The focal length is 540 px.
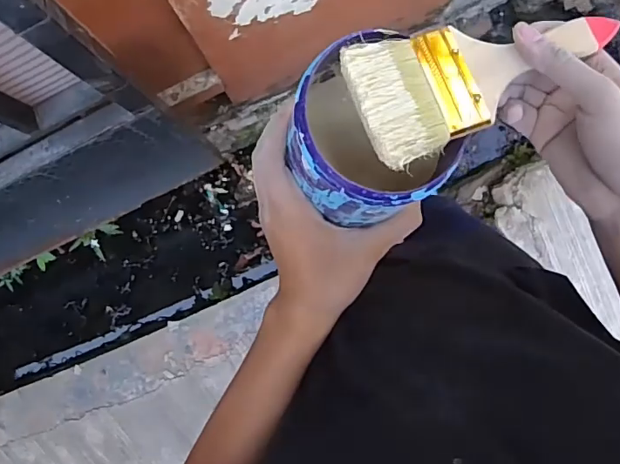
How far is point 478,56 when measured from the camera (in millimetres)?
298

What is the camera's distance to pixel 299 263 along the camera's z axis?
0.39 metres

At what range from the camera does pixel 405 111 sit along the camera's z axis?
0.970 feet

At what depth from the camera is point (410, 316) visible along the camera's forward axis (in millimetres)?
382

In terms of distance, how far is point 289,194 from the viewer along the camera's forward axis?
36.5 cm

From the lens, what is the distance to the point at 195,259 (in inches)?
68.47

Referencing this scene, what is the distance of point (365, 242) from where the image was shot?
0.39m
